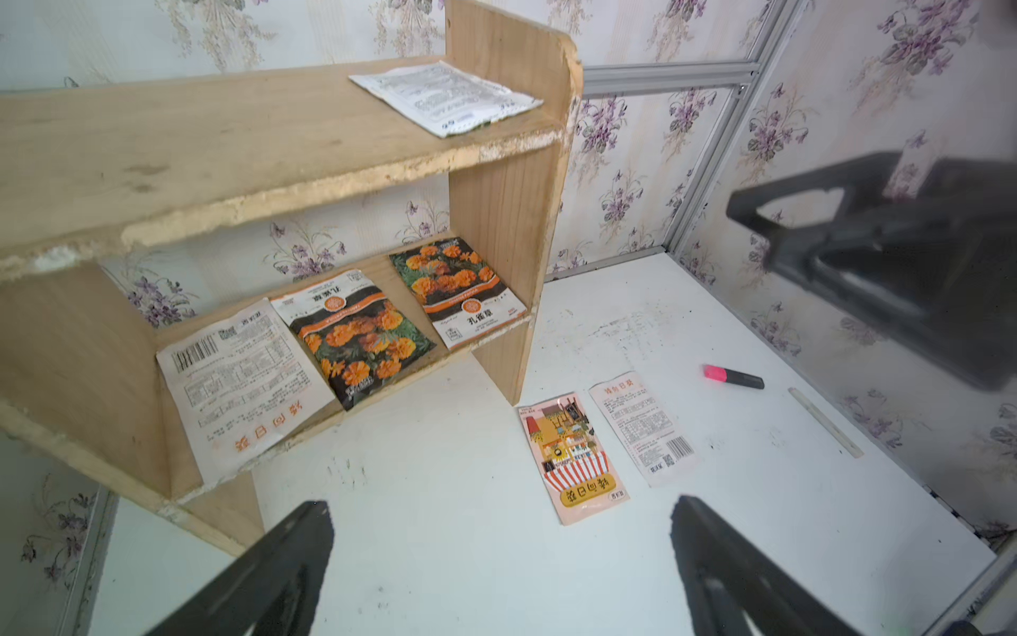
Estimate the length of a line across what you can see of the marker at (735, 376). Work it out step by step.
Real size ≈ 10.8 cm
Edges: (704, 370), (764, 383)
Size in pixels = √((764 − 704)² + (383 − 370)²) = 61 px
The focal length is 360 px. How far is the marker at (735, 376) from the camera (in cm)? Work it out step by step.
Depth = focal length × real size ÷ size in pixels = 360 × 10.8 ÷ 61 = 63.7 cm
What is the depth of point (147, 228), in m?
0.168
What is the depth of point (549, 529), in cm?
48.4
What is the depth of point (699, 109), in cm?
74.4
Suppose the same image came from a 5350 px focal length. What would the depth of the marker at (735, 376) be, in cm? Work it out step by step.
Depth = focal length × real size ÷ size in pixels = 5350 × 10.8 ÷ 61 = 947.2 cm
